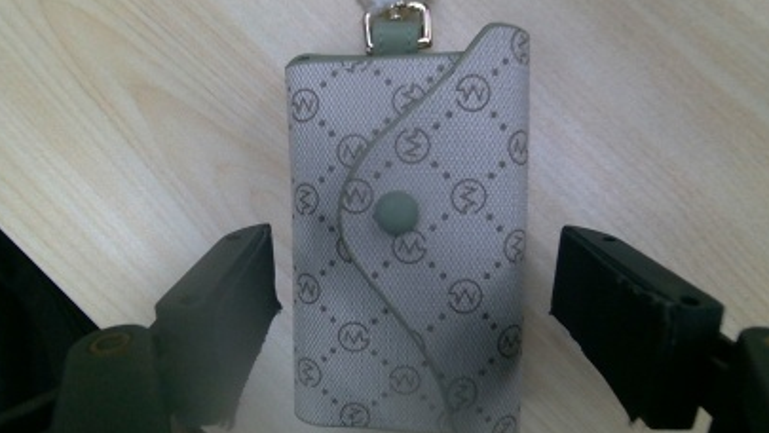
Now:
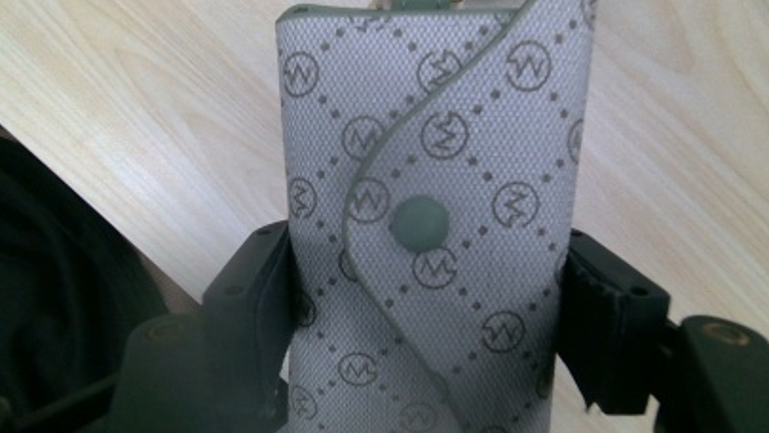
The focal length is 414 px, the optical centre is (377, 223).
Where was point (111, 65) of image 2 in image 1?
[31, 20]
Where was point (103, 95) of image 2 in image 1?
[19, 64]
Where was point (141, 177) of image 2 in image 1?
[68, 180]
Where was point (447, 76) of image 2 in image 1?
moved
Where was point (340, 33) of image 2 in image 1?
moved
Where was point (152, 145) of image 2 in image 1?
[85, 133]
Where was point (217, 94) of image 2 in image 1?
[177, 54]
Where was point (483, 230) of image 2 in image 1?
moved
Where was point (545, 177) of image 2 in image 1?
moved
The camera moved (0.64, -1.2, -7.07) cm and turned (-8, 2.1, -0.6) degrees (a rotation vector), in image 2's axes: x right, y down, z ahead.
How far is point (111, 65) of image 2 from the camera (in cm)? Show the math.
Same point in image 1: (31, 20)
Lens distortion: small
Corrected for the turn = (31, 20) rotated by (8, -2.1, 0.6) degrees = (-25, -71)
Shift in x = -25 - 111 = -136 px
Pixels from centre = -25 - 377 = -402 px
Depth = (focal length × move right - pixels from centre × move ahead) / shift = (414 × 0.64 - (-402) × (-7.07)) / (-136) = (264.96 - 2842.14) / (-136) = -2577.18 / (-136) = 18.9 cm
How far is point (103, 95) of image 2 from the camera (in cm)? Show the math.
Same point in image 1: (19, 64)
Lens distortion: small
Corrected for the turn = (19, 64) rotated by (8, -2.1, 0.6) degrees = (-33, -18)
Shift in x = -33 - 103 = -136 px
Pixels from centre = -33 - 377 = -410 px
Depth = (focal length × move right - pixels from centre × move ahead) / shift = (414 × 0.64 - (-410) × (-7.07)) / (-136) = (264.96 - 2898.7) / (-136) = -2633.74 / (-136) = 19.4 cm
